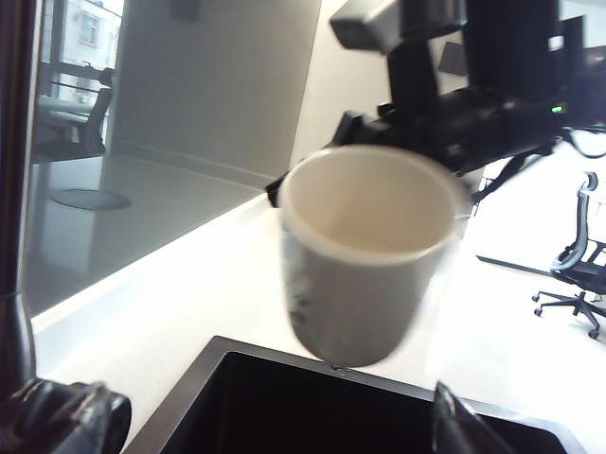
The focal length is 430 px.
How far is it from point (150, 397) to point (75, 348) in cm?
9.9

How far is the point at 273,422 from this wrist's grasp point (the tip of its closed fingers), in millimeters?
409

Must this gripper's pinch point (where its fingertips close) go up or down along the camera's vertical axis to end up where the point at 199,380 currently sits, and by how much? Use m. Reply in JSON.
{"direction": "down", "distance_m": 0.106}

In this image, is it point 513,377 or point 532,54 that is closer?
point 532,54

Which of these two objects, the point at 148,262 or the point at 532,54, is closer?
the point at 532,54

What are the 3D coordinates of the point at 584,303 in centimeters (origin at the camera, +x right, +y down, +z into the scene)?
(200.6, 55.0, 316.7)

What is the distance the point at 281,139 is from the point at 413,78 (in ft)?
3.02

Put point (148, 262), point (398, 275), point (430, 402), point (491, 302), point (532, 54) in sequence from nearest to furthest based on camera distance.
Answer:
point (398, 275), point (532, 54), point (430, 402), point (148, 262), point (491, 302)

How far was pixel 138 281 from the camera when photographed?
20.29 inches

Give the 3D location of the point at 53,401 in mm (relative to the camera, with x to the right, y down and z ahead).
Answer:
(-138, 93, 231)

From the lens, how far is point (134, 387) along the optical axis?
392 millimetres

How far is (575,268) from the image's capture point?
3.02 m

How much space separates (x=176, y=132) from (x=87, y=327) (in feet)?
0.86

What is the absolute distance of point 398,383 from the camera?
1.530 feet

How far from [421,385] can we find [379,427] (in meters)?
0.07

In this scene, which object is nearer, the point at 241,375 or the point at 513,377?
the point at 241,375

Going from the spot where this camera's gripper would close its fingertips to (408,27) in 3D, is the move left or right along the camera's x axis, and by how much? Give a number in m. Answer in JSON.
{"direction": "right", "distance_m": 0.044}

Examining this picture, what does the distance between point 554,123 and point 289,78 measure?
2.890 feet

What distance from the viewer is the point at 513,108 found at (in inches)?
11.38

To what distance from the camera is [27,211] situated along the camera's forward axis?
0.721 ft

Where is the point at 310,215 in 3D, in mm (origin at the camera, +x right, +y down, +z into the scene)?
(-1, -7, 238)

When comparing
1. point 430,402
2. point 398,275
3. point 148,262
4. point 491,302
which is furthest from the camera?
point 491,302

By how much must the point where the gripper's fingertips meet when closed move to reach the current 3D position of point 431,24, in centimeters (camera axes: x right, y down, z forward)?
(5.1, -10.9, 5.6)

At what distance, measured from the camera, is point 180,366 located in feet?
1.43

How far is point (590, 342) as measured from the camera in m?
2.77

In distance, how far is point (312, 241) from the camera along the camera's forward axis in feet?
0.63

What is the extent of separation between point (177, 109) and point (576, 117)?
0.44 m
